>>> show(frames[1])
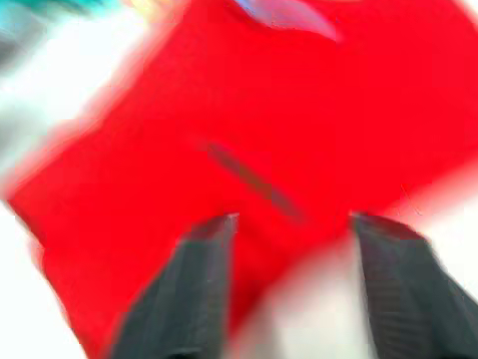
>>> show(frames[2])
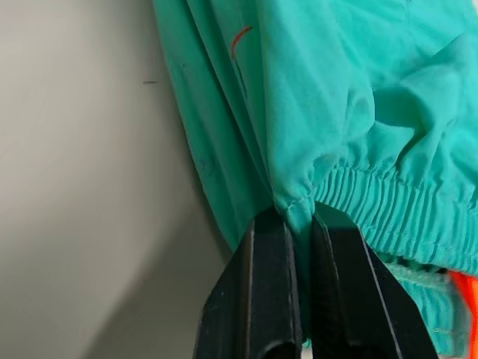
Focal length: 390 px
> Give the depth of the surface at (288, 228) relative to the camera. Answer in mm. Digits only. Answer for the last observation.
74
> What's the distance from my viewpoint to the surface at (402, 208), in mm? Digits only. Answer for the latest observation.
112
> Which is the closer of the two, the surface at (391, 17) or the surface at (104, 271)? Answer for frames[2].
surface at (104, 271)
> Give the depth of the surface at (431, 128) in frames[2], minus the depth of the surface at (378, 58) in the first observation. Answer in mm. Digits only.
-62
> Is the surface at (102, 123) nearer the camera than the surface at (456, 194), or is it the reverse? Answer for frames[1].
surface at (456, 194)
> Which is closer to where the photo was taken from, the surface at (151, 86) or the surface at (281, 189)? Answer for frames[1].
surface at (281, 189)
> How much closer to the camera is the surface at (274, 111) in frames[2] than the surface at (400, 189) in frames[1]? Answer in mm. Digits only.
53
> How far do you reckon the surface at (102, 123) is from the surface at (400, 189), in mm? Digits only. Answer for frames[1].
165
